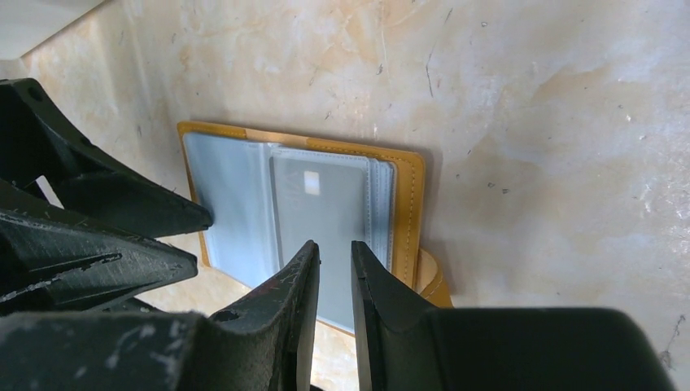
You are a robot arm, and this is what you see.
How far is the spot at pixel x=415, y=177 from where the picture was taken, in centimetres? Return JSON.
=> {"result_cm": 14.3}
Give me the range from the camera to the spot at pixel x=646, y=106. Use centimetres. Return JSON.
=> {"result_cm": 10.2}
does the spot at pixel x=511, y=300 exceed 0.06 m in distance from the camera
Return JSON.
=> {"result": true}
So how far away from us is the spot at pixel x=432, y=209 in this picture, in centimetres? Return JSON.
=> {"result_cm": 14.9}
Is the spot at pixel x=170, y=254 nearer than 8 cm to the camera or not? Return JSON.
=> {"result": false}
